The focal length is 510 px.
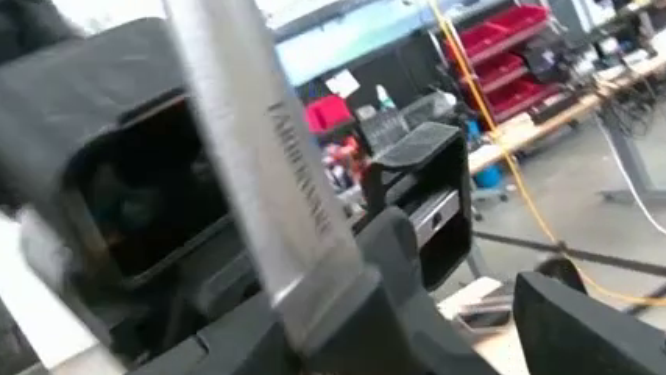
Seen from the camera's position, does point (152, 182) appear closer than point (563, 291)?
No

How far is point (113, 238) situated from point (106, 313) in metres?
0.020

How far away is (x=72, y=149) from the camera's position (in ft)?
0.337

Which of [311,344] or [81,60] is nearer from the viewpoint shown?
[311,344]

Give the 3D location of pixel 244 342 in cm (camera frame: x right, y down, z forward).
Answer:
(-1.3, 2.2, 7.1)

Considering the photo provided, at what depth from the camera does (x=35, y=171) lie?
0.102m

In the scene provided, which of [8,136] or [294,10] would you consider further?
[294,10]

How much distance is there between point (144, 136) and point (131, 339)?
0.171 ft

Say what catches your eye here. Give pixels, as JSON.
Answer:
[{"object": "knife", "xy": [251, 157]}]

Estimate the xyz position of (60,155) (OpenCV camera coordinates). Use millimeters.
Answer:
(-54, -6, 102)

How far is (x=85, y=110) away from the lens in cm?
10.7

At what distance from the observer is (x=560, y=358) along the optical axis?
8.2cm

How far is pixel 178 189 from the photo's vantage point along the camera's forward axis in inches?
5.13

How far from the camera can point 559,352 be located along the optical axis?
0.083 meters

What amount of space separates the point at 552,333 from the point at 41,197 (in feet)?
0.338

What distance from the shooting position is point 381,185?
161mm

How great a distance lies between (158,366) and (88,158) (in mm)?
59

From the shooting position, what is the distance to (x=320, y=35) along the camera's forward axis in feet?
14.408
